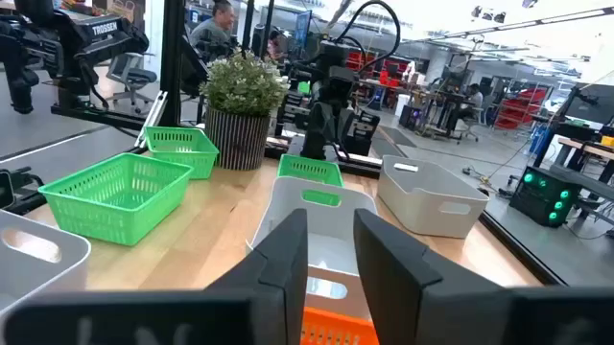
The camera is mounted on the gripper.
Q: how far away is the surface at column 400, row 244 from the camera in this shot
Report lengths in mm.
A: Its depth is about 75 mm.
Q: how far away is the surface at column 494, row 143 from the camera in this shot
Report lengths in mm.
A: Its depth is about 4825 mm.
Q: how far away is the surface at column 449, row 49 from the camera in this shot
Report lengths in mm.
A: Its depth is about 4720 mm.
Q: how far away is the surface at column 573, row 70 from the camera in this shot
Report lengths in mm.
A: Its depth is about 4082 mm.
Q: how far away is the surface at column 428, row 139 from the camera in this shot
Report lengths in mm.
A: Its depth is about 5186 mm.
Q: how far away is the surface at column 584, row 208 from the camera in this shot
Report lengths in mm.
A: Its depth is about 3610 mm.
